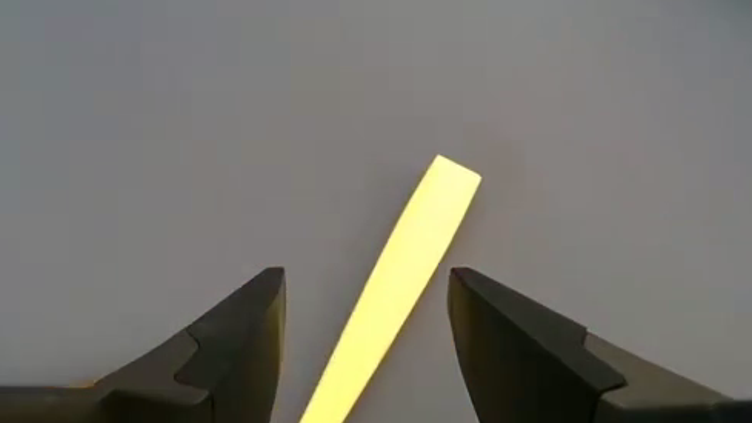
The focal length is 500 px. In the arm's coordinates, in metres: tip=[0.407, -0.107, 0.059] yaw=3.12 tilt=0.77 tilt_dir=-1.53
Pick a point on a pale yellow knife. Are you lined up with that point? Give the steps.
Pale yellow knife: pixel (380, 308)
Spot straight below the gripper: (361, 333)
Error right in the image ≈ 0.007 m
Error up in the image ≈ 0.009 m
Image right, in the arm's axes = (cos(yaw), sin(yaw)) = (cos(3.12), sin(3.12)) = (-1.000, 0.022)
Image up, in the arm's axes = (-sin(yaw), cos(yaw)) = (-0.022, -1.000)
Move = error right * image right + error up * image up = 0.007 * (-1.000, 0.022) + 0.009 * (-0.022, -1.000) = (-0.007, -0.009) m
Target = tip + move = (0.407, -0.107) + (-0.007, -0.009) = (0.400, -0.116) m
Distance to move = sqrt((-0.007)^2 + (-0.009)^2) = 0.011 m
Lined up (within 0.02 m)? 0.011 < 0.02, so yes
